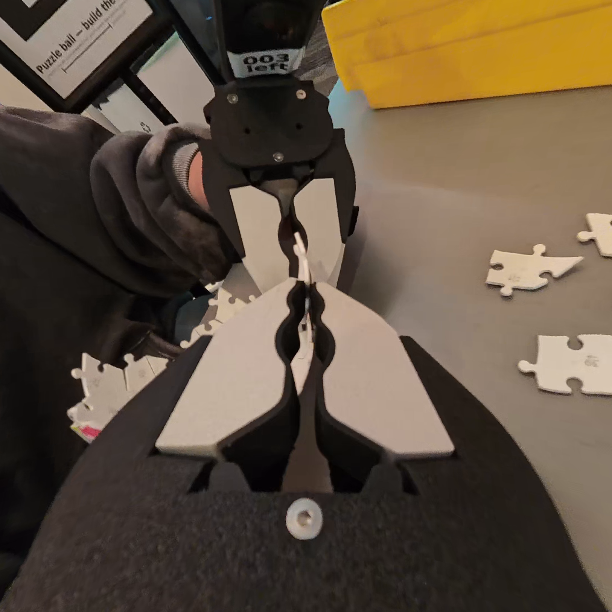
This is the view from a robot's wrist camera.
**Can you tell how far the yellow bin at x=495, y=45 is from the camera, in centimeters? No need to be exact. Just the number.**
22

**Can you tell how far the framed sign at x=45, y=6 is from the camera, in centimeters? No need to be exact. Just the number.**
43

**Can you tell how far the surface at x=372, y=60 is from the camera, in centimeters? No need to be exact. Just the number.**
29

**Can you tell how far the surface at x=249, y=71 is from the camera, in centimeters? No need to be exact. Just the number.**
17

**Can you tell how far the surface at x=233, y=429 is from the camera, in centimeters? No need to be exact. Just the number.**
7

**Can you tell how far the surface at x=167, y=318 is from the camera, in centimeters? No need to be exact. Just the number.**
44

